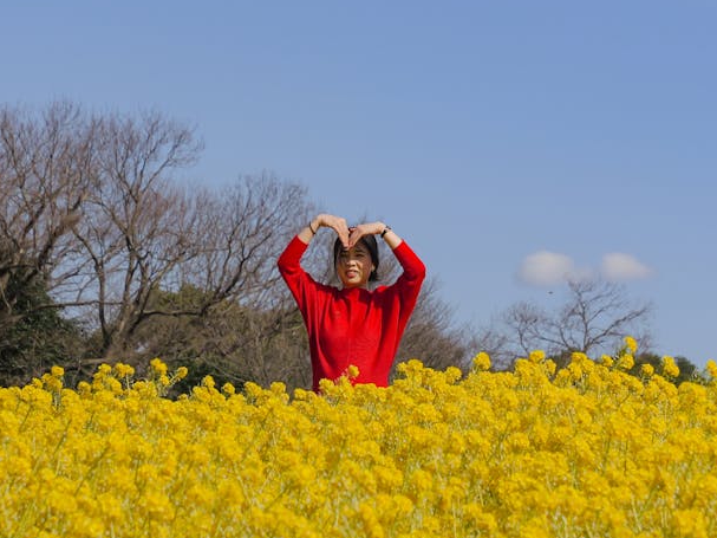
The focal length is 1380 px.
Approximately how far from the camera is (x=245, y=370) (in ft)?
112

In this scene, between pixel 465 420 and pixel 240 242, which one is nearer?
pixel 465 420

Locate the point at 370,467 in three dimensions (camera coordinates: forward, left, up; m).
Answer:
(6.12, -0.05, -0.88)

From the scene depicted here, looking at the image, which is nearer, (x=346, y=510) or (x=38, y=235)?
(x=346, y=510)

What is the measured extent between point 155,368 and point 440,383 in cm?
203

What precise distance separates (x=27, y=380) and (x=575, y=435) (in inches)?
1099

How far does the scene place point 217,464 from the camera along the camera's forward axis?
642 centimetres

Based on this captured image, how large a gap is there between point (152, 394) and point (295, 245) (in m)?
1.29

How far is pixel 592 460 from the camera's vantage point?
6.05m

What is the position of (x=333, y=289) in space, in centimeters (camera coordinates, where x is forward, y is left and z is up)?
(874, 16, -13)

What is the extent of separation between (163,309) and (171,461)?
30104 mm

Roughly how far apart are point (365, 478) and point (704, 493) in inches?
51.9

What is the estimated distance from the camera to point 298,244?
8.70m

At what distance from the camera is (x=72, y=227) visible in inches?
1357

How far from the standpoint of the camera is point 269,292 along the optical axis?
35.3 m

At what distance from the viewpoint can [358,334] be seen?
8658mm

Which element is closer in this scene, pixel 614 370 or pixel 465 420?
pixel 465 420

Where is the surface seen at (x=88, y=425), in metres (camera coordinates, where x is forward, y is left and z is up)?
(8.12, 1.58, -0.91)

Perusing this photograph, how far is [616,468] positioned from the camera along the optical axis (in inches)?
229

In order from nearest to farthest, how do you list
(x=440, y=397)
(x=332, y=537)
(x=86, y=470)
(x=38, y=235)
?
(x=332, y=537) → (x=86, y=470) → (x=440, y=397) → (x=38, y=235)

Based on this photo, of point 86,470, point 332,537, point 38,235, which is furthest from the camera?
point 38,235

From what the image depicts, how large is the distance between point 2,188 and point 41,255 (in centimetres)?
209

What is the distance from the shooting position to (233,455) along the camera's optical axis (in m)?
5.78
